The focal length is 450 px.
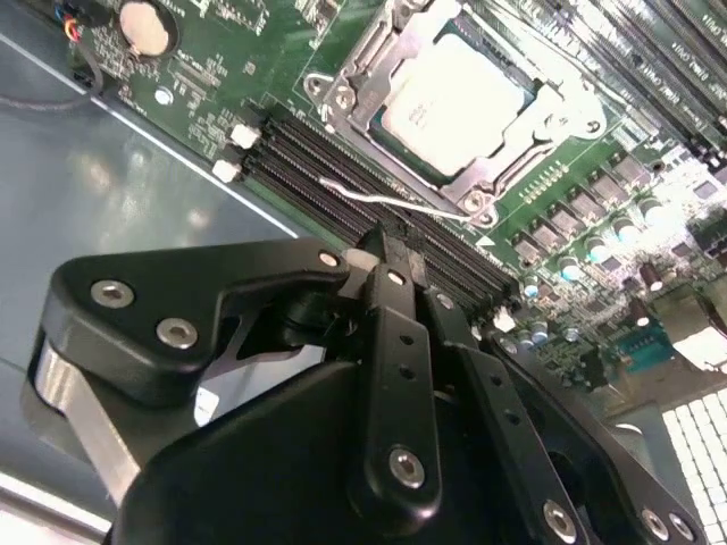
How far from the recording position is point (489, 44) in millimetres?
156

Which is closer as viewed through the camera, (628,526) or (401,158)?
(628,526)

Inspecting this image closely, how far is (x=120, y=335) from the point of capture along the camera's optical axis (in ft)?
0.211

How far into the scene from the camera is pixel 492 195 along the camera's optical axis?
0.627 ft

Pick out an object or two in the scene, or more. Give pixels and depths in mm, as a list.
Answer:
- unlatched locking lever (391, 202): 206 mm

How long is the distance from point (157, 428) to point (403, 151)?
0.490ft

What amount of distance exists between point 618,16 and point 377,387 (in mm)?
150

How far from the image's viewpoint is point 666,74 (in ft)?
0.506

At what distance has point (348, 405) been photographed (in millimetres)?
77

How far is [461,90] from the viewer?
0.539 feet

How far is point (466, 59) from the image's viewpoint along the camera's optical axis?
6.22 inches

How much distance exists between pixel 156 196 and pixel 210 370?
0.150 m

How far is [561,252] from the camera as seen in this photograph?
0.681 ft

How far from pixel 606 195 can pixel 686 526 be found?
5.14 inches

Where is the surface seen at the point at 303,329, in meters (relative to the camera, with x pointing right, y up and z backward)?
(-0.014, -0.014, -0.108)

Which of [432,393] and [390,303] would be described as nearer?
[432,393]

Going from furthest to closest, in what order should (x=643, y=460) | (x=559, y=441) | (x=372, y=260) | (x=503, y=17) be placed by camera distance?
(x=643, y=460) → (x=503, y=17) → (x=372, y=260) → (x=559, y=441)

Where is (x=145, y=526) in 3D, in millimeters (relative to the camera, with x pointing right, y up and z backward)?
(-24, -28, -49)
